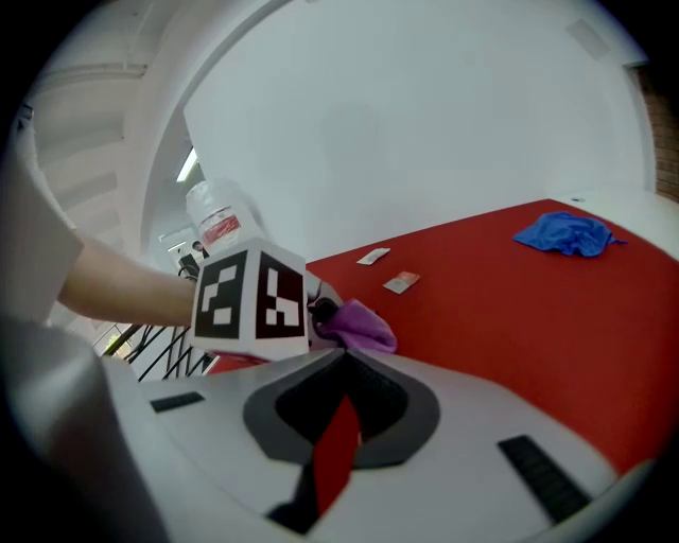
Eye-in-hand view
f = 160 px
- the cloth at [361, 327] depth estimate: 205 mm.
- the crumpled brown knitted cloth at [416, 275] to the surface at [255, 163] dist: Not found.
